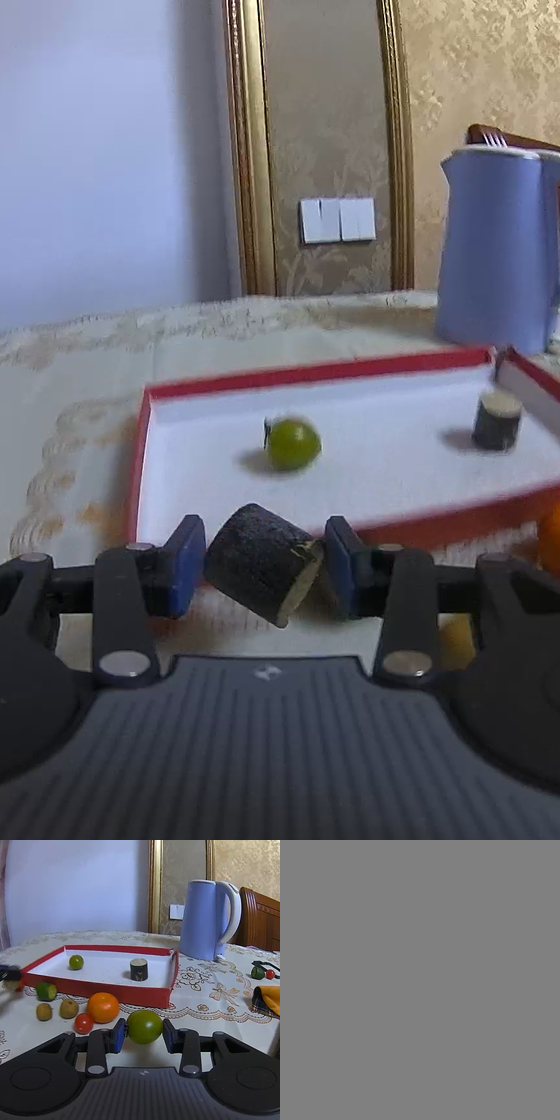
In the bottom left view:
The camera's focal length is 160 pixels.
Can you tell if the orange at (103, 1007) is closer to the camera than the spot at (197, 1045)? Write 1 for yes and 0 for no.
0

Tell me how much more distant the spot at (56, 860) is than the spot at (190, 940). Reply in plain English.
Close to 37.5cm.

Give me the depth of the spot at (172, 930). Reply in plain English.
96.1cm or so.

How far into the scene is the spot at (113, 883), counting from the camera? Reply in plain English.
92.2cm from the camera.

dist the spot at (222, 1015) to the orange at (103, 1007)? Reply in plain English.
Close to 17.5cm.

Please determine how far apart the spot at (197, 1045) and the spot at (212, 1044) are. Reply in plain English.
Around 1.5cm, point to point.

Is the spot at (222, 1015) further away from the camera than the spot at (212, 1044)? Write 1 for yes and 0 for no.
1

